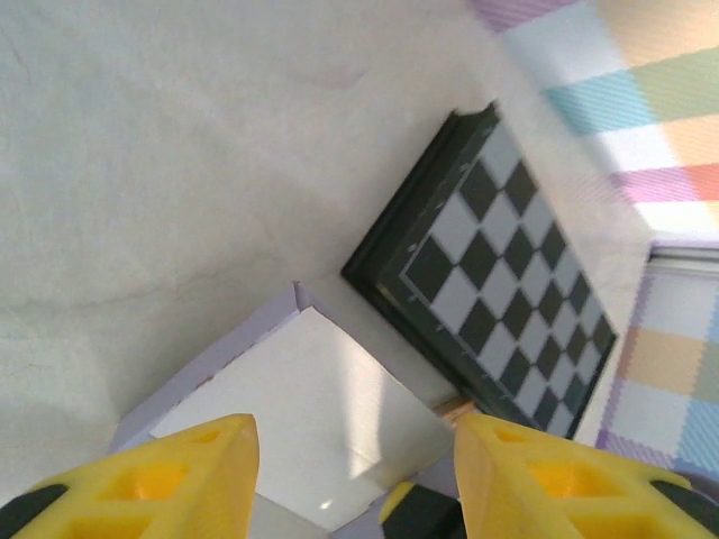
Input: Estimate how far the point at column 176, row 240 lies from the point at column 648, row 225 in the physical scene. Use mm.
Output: 676
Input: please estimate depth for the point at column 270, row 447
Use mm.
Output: 271
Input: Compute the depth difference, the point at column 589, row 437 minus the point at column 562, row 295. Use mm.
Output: 170
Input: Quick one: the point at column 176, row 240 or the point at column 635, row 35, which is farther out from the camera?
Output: point at column 635, row 35
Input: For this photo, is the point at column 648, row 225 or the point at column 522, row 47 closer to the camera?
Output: point at column 522, row 47
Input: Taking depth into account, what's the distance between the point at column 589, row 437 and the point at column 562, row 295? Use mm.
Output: 295
